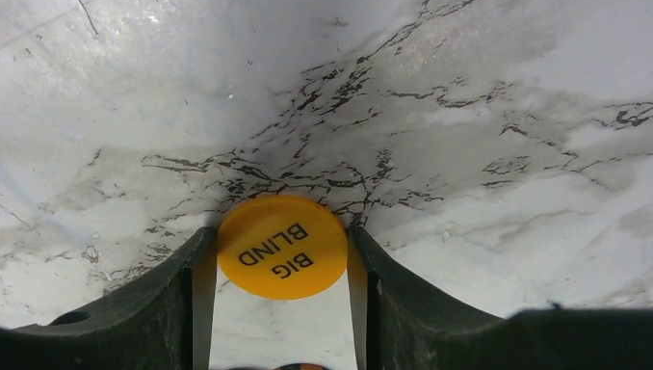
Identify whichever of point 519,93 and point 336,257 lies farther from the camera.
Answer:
point 336,257
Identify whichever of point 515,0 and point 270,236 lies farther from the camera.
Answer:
point 270,236
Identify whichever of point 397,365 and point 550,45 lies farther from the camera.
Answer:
point 550,45
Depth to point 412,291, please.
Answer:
88 mm
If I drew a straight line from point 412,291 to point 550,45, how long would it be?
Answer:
79 mm
